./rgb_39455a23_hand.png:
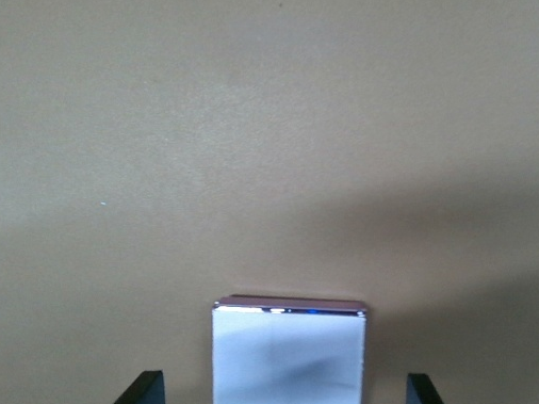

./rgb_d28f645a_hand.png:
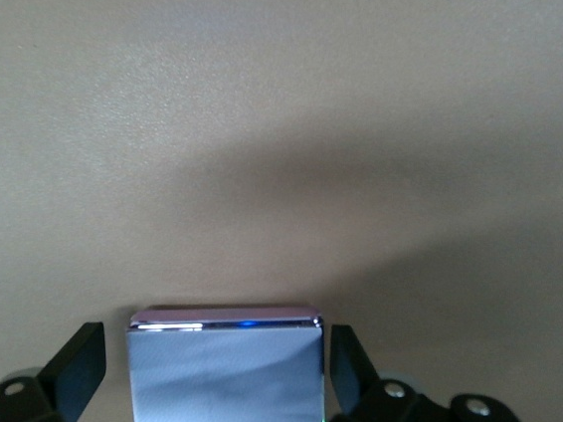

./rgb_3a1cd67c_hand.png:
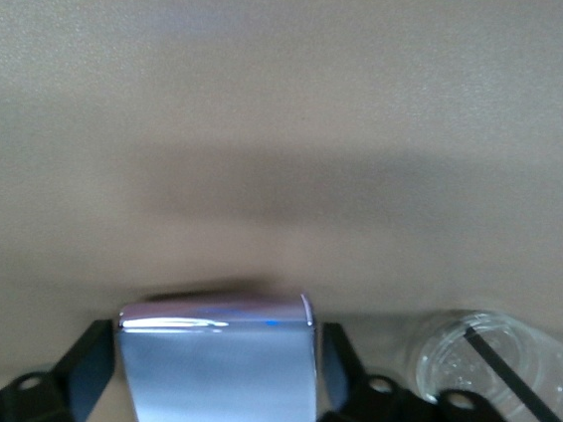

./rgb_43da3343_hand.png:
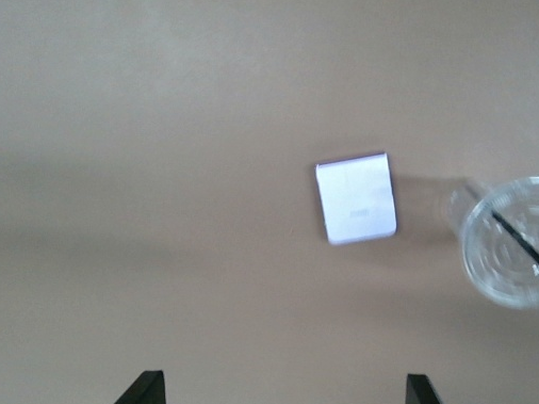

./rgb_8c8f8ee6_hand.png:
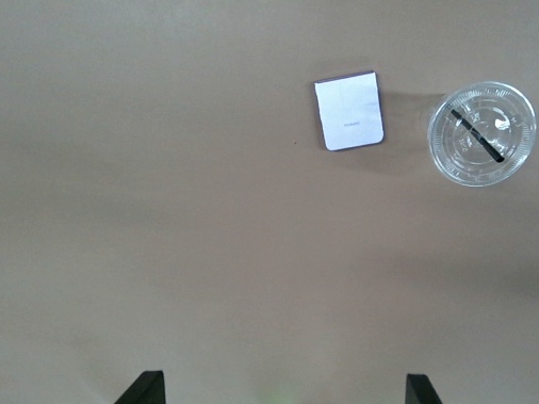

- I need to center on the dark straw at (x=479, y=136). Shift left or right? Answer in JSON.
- {"value": "right"}
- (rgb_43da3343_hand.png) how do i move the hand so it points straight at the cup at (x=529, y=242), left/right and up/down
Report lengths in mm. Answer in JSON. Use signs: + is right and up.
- {"right_mm": 173, "up_mm": 36}
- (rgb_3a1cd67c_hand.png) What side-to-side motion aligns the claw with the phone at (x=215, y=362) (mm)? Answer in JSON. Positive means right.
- {"right_mm": -1}
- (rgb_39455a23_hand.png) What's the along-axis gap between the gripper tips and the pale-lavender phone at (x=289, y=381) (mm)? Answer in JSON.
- {"value_mm": 37}
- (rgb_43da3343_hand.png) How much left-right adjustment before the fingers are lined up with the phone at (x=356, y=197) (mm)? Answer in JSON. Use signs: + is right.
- {"right_mm": 55}
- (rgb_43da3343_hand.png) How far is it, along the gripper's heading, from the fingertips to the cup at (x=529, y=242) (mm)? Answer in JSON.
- {"value_mm": 149}
